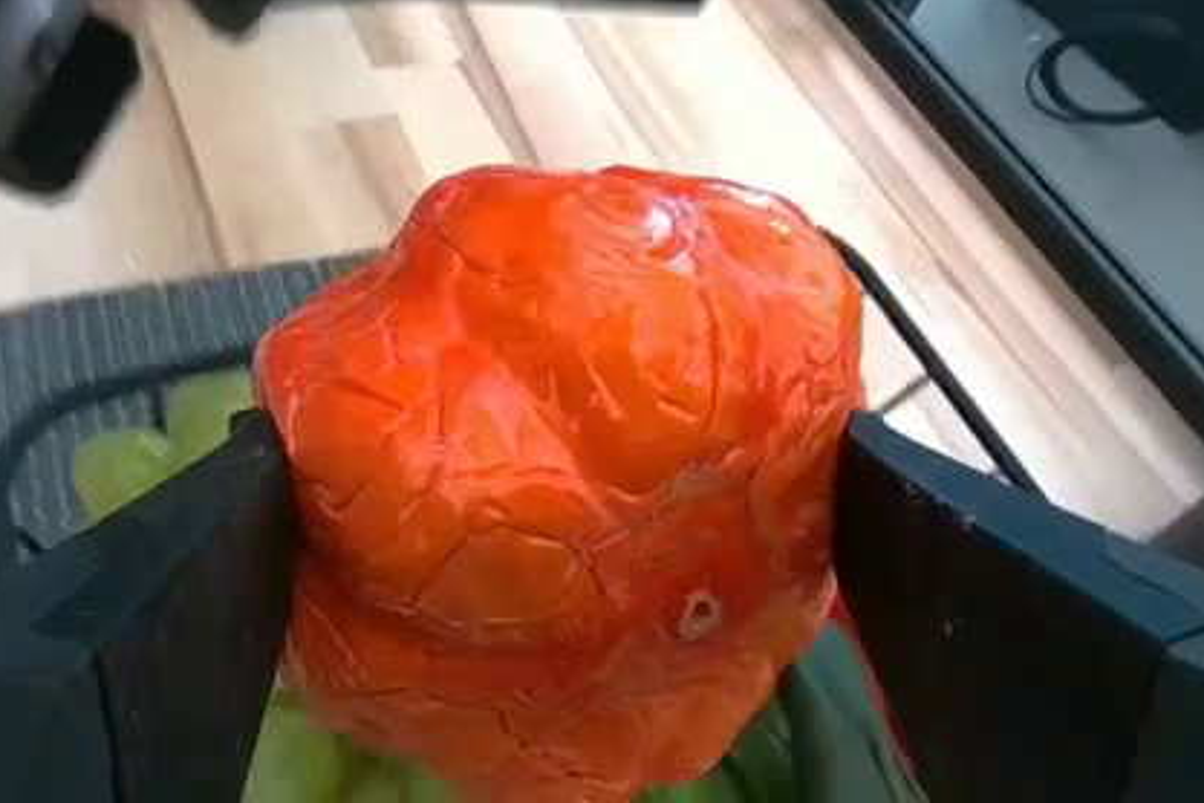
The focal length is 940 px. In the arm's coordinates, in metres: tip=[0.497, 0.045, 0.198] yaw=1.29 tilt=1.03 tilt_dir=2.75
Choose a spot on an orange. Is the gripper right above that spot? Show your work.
Orange: pixel (564, 388)
Going straight down, the gripper lands at: (576, 447)
Error right in the picture ≈ -0.007 m
Error up in the picture ≈ -0.007 m, ignoring height (the point only appears above the landing spot because of the viewpoint)
Picture right, in the arm's axes = (cos(yaw), sin(yaw)) = (cos(1.29), sin(1.29)) = (0.277, 0.961)
Picture up, in the arm's axes = (-sin(yaw), cos(yaw)) = (-0.961, 0.277)
Move = error right × picture right + error up × picture up = -0.007 × (0.277, 0.961) + (-0.007) × (-0.961, 0.277) = (0.005, -0.009) m
New position = tip + move = (0.497, 0.045) + (0.005, -0.009) = (0.502, 0.036) m
Distance to move = √(0.005² + (-0.009)²) = 0.010 m
Lined up (within 0.02 m)? 0.010 < 0.02, so yes
